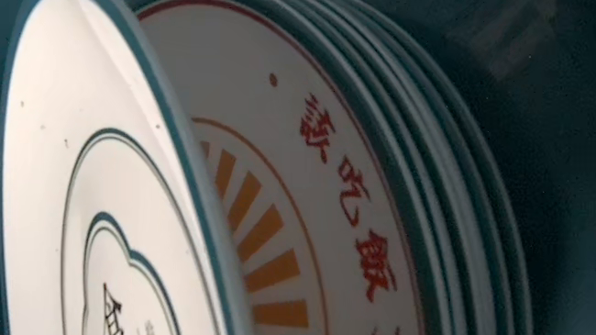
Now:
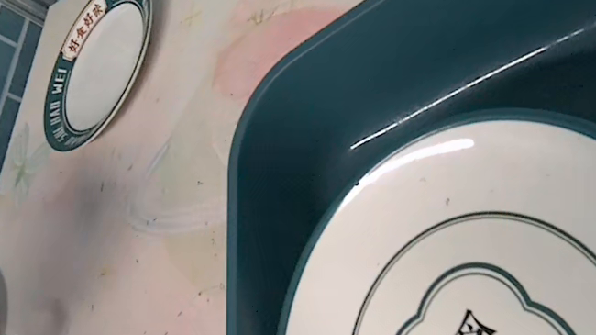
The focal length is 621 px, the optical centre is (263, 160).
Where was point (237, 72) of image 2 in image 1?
out of view
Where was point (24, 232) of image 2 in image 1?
out of view
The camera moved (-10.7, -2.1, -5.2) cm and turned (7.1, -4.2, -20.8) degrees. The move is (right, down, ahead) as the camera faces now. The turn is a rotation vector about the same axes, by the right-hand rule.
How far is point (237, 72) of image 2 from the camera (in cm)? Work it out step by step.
In image 1: out of view, so can't triangulate
Estimated depth ≈ 47.6 cm
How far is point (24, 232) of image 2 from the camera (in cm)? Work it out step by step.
In image 1: out of view, so can't triangulate
Estimated depth ≈ 64.6 cm
